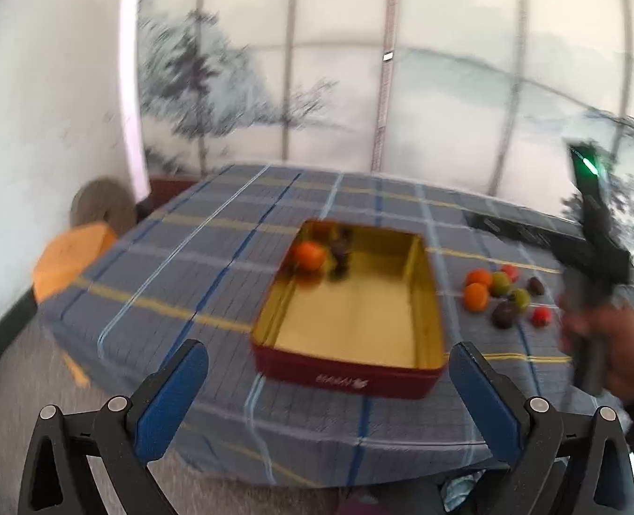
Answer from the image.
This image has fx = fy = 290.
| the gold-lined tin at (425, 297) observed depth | 32.9 centimetres |
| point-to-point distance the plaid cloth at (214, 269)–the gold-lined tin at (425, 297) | 28.3 centimetres |
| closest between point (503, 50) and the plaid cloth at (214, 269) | the plaid cloth at (214, 269) |
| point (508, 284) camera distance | 35.1 centimetres |
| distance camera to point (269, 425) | 21.7 centimetres |
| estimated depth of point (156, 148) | 145.9 centimetres |
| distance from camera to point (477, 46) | 70.1 centimetres |
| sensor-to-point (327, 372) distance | 23.1 centimetres |
